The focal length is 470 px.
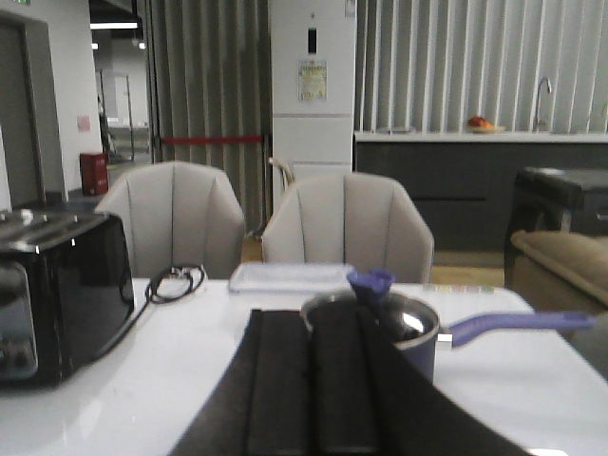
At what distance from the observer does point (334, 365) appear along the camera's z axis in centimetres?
9.4

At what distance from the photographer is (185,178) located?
64.32 inches

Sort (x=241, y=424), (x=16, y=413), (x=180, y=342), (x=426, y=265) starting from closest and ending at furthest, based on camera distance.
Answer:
1. (x=241, y=424)
2. (x=16, y=413)
3. (x=180, y=342)
4. (x=426, y=265)

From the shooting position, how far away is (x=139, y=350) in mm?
691

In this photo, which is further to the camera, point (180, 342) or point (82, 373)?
point (180, 342)

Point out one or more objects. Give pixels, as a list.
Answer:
- dark pot (418, 359)

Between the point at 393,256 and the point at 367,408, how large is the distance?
4.211 ft

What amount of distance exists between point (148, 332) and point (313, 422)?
2.367 feet

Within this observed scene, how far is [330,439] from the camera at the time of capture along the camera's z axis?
75 millimetres

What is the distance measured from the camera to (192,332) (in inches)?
29.46

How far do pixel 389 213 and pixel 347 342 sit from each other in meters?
1.290

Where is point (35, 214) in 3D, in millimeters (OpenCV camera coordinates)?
(-418, -4, 744)

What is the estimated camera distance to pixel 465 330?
0.573 meters

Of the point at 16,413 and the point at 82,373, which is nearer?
the point at 16,413

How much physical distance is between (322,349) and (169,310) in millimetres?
782

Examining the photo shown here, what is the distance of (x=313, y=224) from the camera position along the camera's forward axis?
4.568ft

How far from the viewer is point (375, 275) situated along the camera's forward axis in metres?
0.588

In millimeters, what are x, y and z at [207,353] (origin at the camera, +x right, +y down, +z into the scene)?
(-135, 198, 680)
